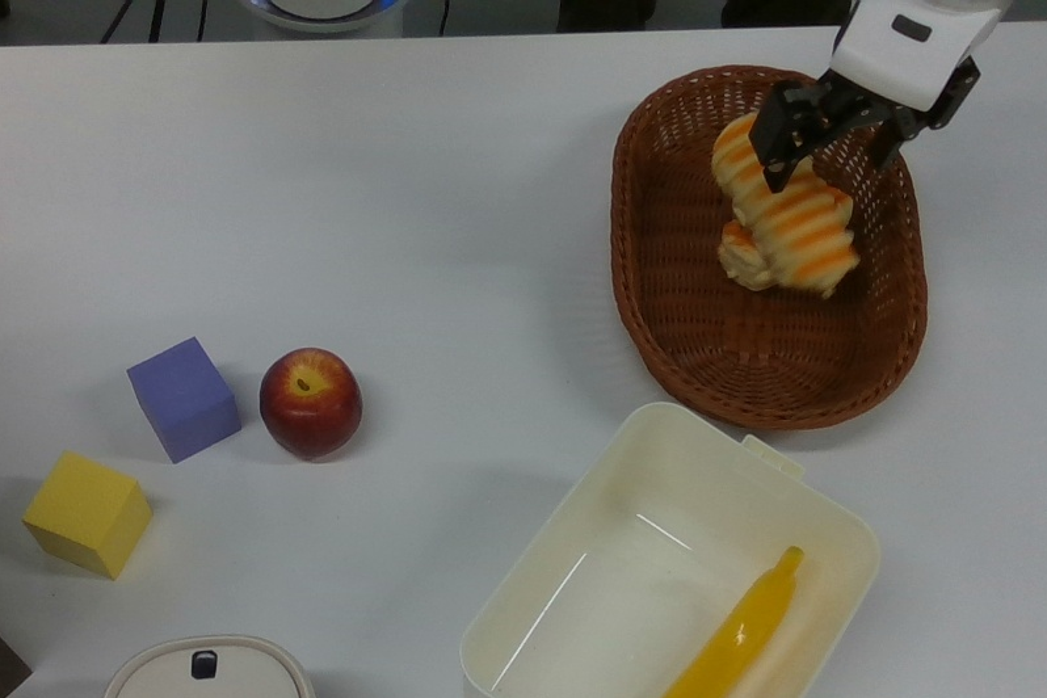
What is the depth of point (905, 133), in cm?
82.6
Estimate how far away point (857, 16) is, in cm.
66.4
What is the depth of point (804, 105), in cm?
77.6
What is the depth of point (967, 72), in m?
0.780
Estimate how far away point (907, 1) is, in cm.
66.0
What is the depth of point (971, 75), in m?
0.780
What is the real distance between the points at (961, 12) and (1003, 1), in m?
0.026
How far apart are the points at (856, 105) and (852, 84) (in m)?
0.030
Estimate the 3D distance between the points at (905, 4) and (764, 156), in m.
0.158
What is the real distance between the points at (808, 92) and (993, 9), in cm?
12.9
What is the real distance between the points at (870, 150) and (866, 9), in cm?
22.8
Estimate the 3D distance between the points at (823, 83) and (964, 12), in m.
0.122
